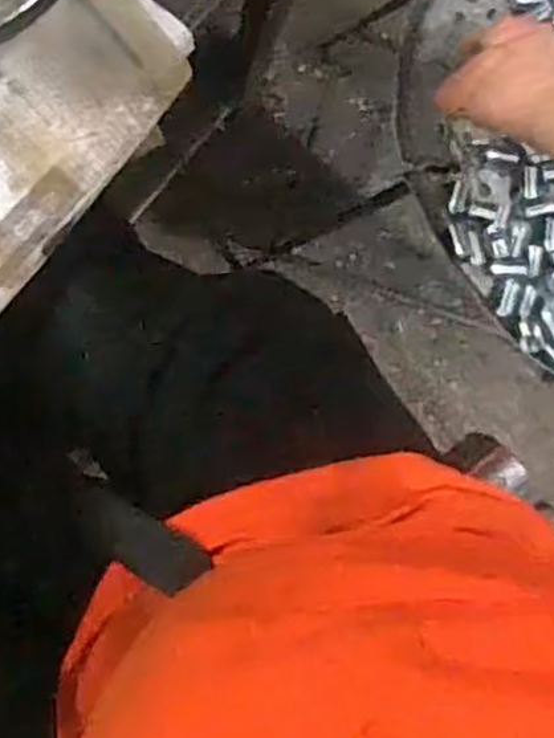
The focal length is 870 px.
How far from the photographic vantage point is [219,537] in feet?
1.699

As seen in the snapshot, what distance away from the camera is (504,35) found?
55.7 centimetres

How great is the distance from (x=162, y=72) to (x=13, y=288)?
171 mm

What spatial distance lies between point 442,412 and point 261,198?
39.3 centimetres

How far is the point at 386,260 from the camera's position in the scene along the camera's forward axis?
1295mm

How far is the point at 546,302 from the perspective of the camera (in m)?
0.657

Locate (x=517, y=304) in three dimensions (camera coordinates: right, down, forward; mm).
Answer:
(169, -51, 660)

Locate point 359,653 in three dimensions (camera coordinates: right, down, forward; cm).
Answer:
(2.3, 8.5, 30.0)

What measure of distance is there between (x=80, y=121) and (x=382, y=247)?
828mm

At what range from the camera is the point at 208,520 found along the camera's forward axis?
0.523 metres

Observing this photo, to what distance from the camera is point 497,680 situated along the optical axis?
271 millimetres

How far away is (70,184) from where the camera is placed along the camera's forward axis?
0.529 metres

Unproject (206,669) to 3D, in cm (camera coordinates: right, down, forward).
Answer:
(-2.9, 10.8, 35.1)

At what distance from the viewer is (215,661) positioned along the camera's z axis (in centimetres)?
35.1

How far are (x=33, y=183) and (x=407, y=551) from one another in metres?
0.293

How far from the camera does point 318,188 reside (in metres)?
1.285

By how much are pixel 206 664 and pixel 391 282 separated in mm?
995

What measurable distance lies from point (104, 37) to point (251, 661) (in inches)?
13.84
